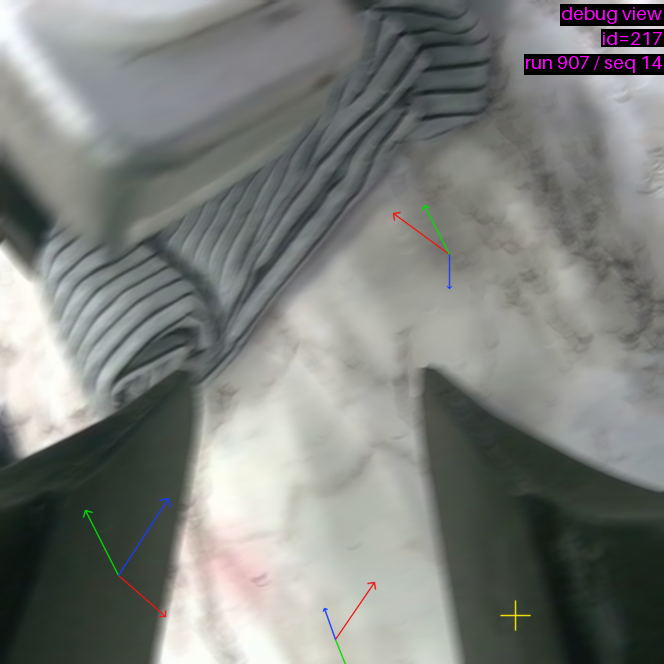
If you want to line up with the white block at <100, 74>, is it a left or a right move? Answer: left
